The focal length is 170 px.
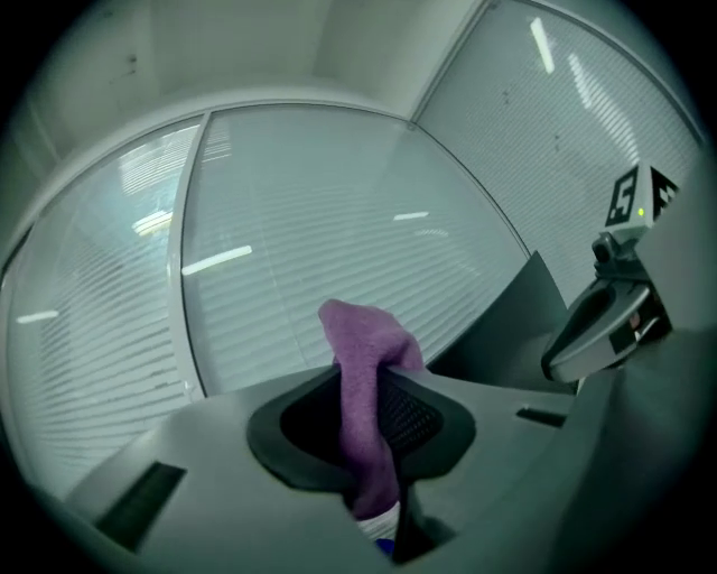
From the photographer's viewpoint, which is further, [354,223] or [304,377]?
[354,223]

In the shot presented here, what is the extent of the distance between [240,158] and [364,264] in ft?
1.52

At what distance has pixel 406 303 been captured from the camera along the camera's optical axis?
321 millimetres

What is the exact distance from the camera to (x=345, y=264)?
0.32 meters

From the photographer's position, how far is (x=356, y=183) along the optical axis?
429 millimetres

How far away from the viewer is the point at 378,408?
0.293ft

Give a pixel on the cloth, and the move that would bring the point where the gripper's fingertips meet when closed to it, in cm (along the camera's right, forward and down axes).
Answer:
(364, 392), offset (-0.5, -2.3, 0.7)

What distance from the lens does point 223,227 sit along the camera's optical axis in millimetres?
266

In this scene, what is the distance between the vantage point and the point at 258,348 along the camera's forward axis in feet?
0.71

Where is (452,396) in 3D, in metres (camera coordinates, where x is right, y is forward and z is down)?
(0.035, 0.053, 0.042)

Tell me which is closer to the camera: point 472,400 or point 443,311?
point 472,400

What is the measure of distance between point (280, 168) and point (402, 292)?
0.44 m

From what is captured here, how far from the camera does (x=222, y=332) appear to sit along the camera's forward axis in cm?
20.7

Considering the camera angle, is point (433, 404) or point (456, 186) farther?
point (456, 186)

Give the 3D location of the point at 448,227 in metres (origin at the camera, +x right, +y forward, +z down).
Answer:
(0.284, 0.486, -0.190)

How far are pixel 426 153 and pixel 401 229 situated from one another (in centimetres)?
72.2

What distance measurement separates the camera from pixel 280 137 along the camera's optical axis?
0.43 meters

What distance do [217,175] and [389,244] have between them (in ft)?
1.53
